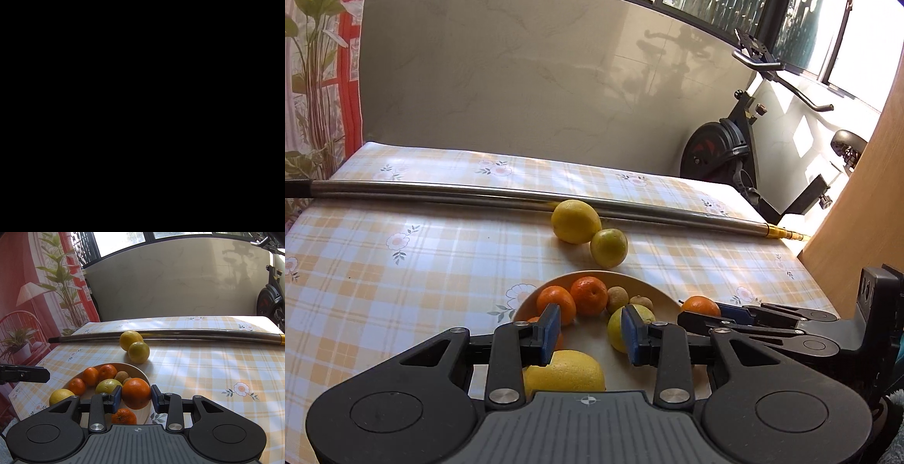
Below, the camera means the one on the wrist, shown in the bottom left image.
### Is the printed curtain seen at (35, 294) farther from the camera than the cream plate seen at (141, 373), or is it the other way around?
The printed curtain.

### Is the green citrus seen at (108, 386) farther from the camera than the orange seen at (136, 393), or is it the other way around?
The green citrus.

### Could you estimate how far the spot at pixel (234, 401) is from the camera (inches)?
6.2 inches.

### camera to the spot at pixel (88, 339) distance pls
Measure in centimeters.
47.6 centimeters.

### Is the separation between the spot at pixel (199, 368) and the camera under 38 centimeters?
Yes.

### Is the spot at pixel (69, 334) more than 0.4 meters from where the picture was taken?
Yes.

